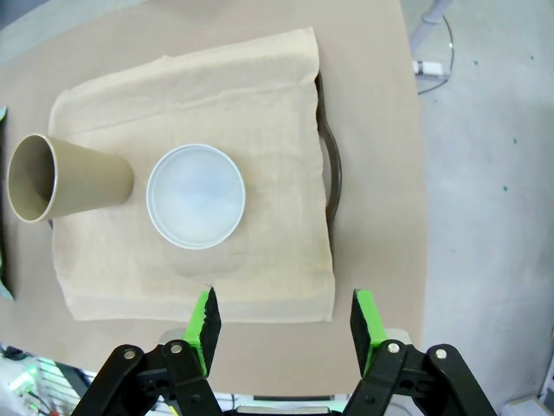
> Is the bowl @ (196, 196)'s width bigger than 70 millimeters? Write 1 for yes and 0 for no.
1
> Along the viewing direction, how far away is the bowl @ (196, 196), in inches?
about 14.7 inches
